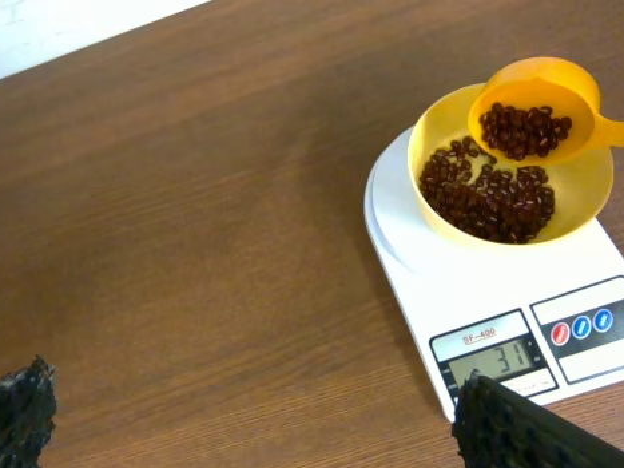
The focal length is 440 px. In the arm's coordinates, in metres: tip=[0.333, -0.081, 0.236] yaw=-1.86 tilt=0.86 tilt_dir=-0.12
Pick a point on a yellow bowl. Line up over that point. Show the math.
Yellow bowl: pixel (580, 178)
Going straight down, the gripper lands at: (323, 413)
Offset right in the image: about 0.178 m
Offset up in the image: about 0.142 m
Image right, in the arm's axes = (cos(yaw), sin(yaw)) = (cos(-1.86), sin(-1.86)) = (-0.285, -0.958)
Image up, in the arm's axes = (-sin(yaw), cos(yaw)) = (0.958, -0.285)
Move = offset right * image right + offset up * image up = 0.178 * (-0.285, -0.958) + 0.142 * (0.958, -0.285) = (0.085, -0.211) m
New position = tip + move = (0.333, -0.081) + (0.085, -0.211) = (0.418, -0.292) m
Distance to move = sqrt(0.085^2 + (-0.211)^2) = 0.227 m
Lined up to begin with (within 0.02 m)? 0.227 >= 0.02, so no
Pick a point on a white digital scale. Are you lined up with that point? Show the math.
White digital scale: pixel (539, 318)
Going straight down, the gripper lands at: (323, 413)
Offset right in the image: about 0.151 m
Offset up in the image: about 0.060 m
Image right, in the arm's axes = (cos(yaw), sin(yaw)) = (cos(-1.86), sin(-1.86)) = (-0.285, -0.958)
Image up, in the arm's axes = (-sin(yaw), cos(yaw)) = (0.958, -0.285)
Move = offset right * image right + offset up * image up = 0.151 * (-0.285, -0.958) + 0.060 * (0.958, -0.285) = (0.014, -0.162) m
New position = tip + move = (0.333, -0.081) + (0.014, -0.162) = (0.347, -0.243) m
Distance to move = sqrt(0.014^2 + (-0.162)^2) = 0.163 m
Lined up (within 0.02 m)? 0.163 >= 0.02, so no
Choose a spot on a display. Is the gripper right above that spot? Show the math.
Display: pixel (504, 360)
Going straight down, the gripper lands at: (323, 413)
Offset right in the image: about 0.125 m
Offset up in the image: about 0.033 m
Image right, in the arm's axes = (cos(yaw), sin(yaw)) = (cos(-1.86), sin(-1.86)) = (-0.285, -0.958)
Image up, in the arm's axes = (-sin(yaw), cos(yaw)) = (0.958, -0.285)
Move = offset right * image right + offset up * image up = 0.125 * (-0.285, -0.958) + 0.033 * (0.958, -0.285) = (-0.004, -0.129) m
New position = tip + move = (0.333, -0.081) + (-0.004, -0.129) = (0.329, -0.210) m
Distance to move = sqrt((-0.004)^2 + (-0.129)^2) = 0.129 m
Lined up (within 0.02 m)? 0.129 >= 0.02, so no
